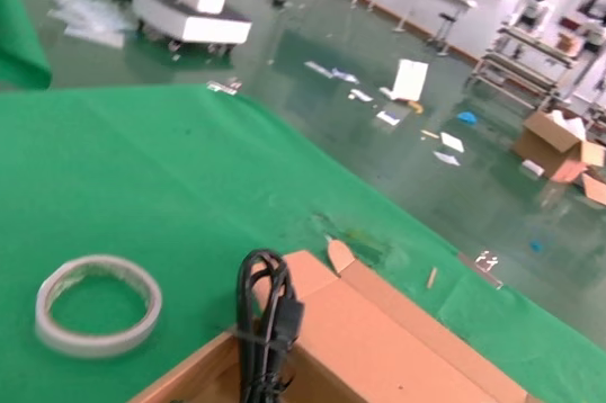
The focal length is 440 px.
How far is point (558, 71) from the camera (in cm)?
591.4
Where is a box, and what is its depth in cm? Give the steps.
Pixel: (546, 143)
Edges: (524, 132), (586, 168)
Span in pixels = √((586 − 524)² + (168 − 132)²) = 72 px
Real span ≈ 59.3 cm
Distance from the camera = focal length × real span / span in pixels = 440 × 59.3 / 72 = 362.4 cm
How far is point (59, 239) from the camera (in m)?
0.39
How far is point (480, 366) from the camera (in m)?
0.47
